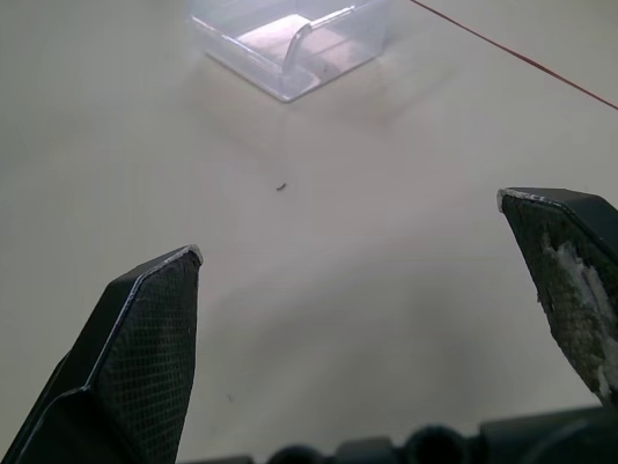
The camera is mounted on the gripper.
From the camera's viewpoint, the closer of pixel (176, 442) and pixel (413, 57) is pixel (176, 442).
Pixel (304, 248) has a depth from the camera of 0.164 meters.
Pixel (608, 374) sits 0.068 meters from the camera.
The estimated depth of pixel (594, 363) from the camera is 0.070 meters.
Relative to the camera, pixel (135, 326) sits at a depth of 0.072 meters.
